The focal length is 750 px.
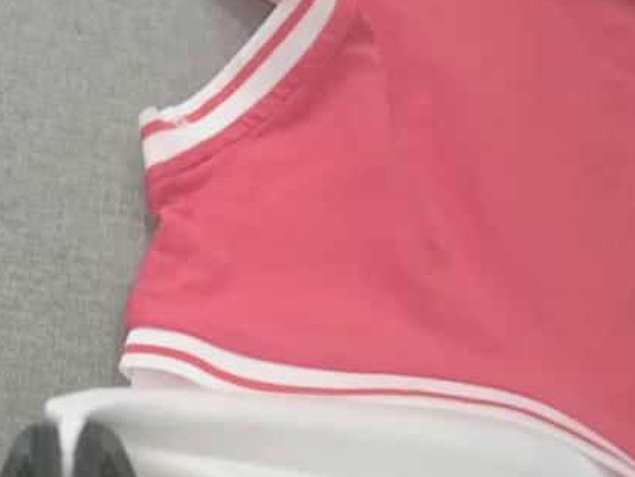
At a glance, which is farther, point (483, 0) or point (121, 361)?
point (483, 0)

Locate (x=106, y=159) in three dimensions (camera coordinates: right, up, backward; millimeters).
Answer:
(-62, 25, -228)

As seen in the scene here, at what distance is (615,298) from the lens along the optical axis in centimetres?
27.4

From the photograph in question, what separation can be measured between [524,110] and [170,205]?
150 millimetres

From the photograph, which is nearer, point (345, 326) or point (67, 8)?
point (345, 326)

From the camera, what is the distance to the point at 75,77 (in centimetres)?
24.6

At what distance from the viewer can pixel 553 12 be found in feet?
1.196

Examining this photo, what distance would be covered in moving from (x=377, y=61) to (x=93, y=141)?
4.20 inches

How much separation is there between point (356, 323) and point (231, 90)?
8.5 centimetres

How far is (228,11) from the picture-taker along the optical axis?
0.988 feet

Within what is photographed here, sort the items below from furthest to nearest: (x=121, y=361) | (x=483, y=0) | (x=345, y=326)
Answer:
(x=483, y=0), (x=345, y=326), (x=121, y=361)

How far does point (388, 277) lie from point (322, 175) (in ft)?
0.126

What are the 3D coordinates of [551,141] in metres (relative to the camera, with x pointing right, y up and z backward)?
(0.079, 0.032, -0.314)

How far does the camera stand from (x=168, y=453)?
108mm

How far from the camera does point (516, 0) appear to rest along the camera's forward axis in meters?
0.359

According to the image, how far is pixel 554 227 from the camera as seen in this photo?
283 mm

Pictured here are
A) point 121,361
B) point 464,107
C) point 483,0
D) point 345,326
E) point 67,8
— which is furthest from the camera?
point 483,0

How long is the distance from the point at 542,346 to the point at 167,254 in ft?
0.366

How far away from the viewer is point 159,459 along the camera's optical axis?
0.351ft

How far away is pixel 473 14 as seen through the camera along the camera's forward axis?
341 millimetres

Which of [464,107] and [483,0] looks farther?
[483,0]

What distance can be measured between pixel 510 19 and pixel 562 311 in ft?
0.464

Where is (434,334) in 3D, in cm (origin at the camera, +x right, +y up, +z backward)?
(3.1, -2.7, -22.7)
